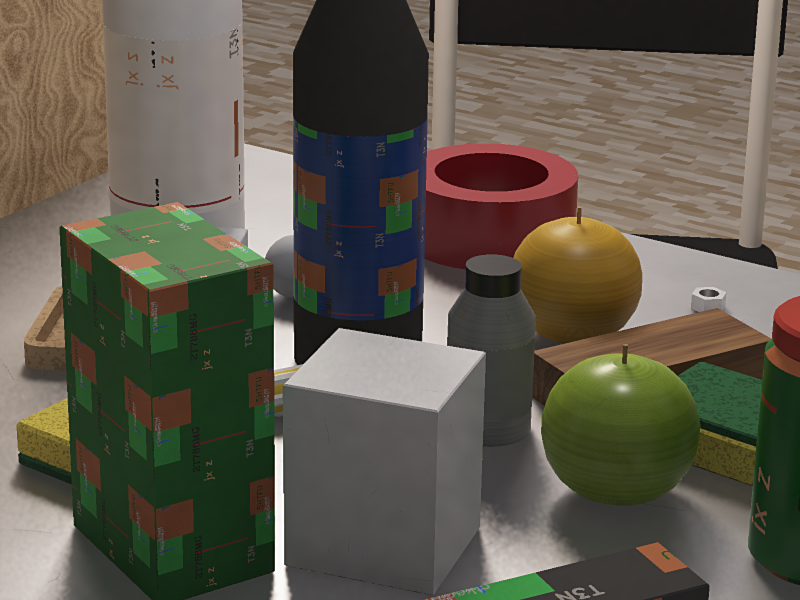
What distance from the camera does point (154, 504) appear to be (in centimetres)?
101.6

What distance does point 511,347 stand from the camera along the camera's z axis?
1.175 metres

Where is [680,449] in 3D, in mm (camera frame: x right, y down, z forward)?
(141, 75, 1105)

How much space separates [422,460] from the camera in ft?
3.360

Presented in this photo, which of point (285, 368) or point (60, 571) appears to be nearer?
point (60, 571)

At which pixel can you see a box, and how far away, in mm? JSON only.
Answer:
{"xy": [170, 398], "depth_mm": 999}

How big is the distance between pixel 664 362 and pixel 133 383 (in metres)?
0.352

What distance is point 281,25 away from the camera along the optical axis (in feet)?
17.037

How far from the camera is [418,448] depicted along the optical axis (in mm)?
1023

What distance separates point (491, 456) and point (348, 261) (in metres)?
0.141

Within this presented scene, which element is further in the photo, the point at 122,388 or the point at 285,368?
the point at 285,368

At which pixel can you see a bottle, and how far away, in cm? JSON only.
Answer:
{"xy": [504, 340], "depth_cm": 117.2}

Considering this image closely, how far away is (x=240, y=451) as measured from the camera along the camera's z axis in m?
1.031

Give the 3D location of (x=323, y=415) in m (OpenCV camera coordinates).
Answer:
(-0.036, 0.054, 1.034)

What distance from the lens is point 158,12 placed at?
4.421ft

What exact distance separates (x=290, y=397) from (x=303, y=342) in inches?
9.40

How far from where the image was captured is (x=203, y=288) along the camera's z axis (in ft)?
3.242

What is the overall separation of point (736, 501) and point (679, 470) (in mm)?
49

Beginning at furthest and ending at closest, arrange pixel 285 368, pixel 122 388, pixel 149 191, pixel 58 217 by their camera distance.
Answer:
pixel 58 217 > pixel 149 191 > pixel 285 368 > pixel 122 388
